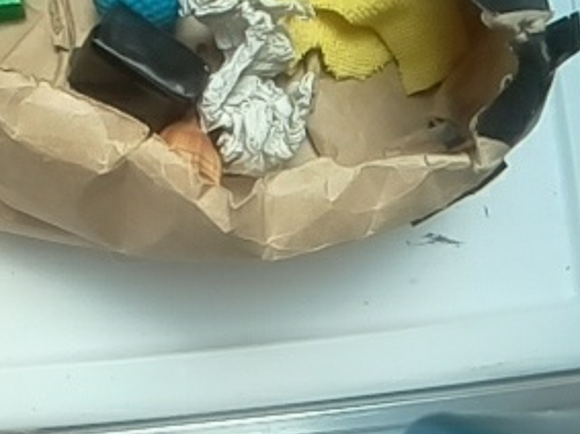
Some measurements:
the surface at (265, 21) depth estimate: 28 centimetres
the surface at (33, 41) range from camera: 29 centimetres
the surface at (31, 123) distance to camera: 19 centimetres
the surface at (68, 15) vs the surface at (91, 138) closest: the surface at (91, 138)
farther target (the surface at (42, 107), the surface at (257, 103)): the surface at (257, 103)
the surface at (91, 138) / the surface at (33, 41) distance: 12 centimetres
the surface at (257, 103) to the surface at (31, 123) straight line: 11 centimetres
